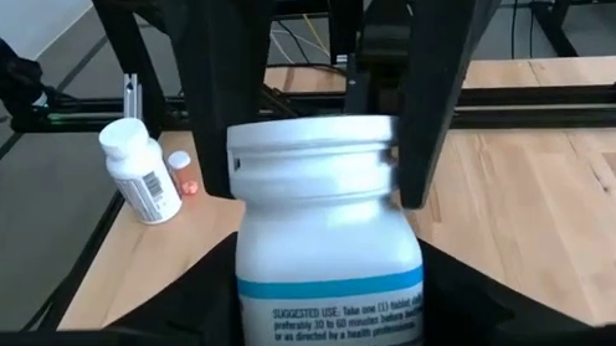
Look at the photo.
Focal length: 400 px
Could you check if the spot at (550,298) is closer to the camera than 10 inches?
Nope
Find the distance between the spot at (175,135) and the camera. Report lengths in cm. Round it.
66 centimetres
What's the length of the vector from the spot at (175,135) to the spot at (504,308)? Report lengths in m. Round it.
0.65 metres
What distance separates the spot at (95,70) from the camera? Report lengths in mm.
2763 millimetres
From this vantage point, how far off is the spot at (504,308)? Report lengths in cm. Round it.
6 centimetres
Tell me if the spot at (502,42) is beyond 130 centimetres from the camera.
Yep
